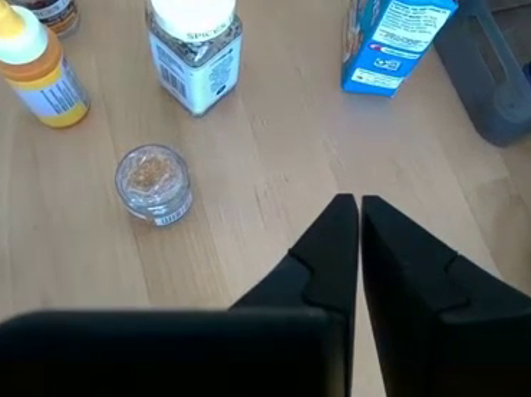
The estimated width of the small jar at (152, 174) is 0.04 m.
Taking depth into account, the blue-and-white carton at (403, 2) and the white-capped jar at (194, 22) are 0.12 m apart.
